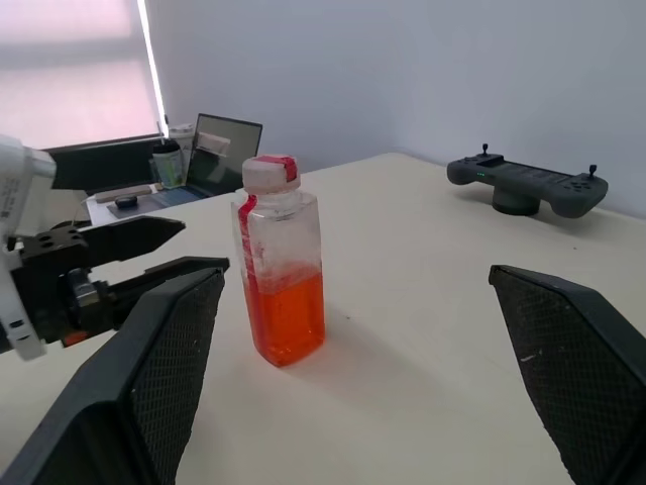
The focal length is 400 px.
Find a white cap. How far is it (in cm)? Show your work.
Pixel: (267, 174)
Edge pixels: (243, 177), (298, 171)
Span in the image = √((298 - 243)² + (177 - 171)²) = 55 px
Physical span ≈ 3.8 cm
Distance = focal length × physical span / span in the image = 400 × 3.8 / 55 = 27.6 cm
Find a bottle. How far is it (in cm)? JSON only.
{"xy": [277, 231], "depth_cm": 27.7}
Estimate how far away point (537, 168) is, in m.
0.578
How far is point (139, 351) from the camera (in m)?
0.063
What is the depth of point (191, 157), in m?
1.186
